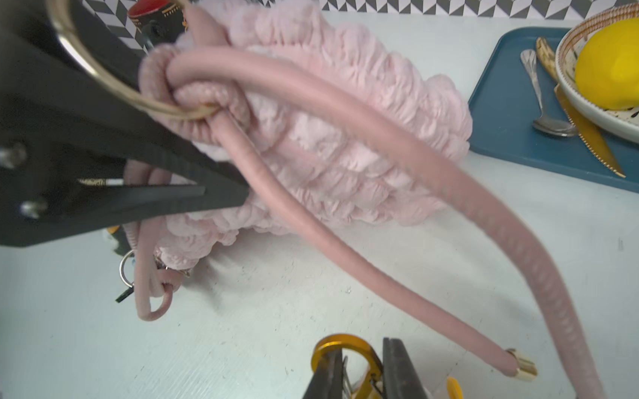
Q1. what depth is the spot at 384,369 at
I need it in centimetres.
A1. 7.1 cm.

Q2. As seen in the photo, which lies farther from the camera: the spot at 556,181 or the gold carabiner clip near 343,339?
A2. The spot at 556,181.

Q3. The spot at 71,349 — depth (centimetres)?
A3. 25.8 cm.

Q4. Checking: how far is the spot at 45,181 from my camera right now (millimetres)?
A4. 86 mm.

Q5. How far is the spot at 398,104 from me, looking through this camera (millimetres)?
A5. 100 mm.

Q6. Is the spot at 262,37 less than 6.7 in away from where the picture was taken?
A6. Yes.

